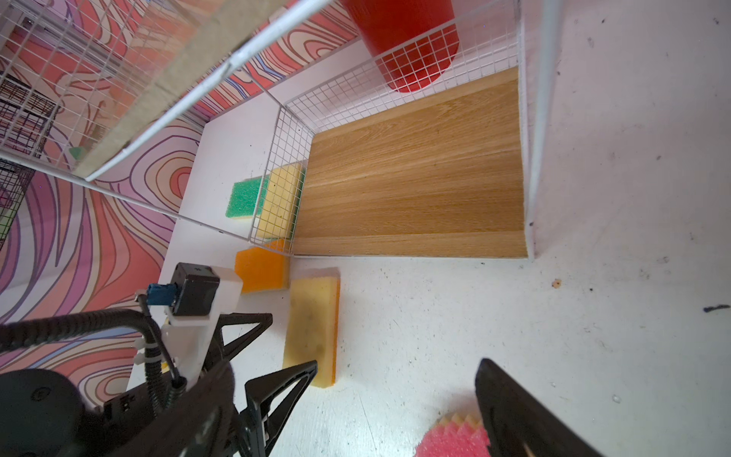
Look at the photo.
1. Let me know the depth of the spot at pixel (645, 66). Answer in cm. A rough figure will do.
Depth: 21 cm.
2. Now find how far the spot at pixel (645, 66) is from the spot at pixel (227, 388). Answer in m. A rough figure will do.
About 0.36 m apart.
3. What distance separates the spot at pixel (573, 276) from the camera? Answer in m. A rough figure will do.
Roughly 0.20 m.
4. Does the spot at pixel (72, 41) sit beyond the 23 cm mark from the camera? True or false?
True.
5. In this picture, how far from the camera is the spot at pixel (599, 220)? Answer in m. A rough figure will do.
Depth: 0.20 m.
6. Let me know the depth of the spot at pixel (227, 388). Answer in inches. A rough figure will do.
The camera is 4 in from the spot at pixel (227, 388).
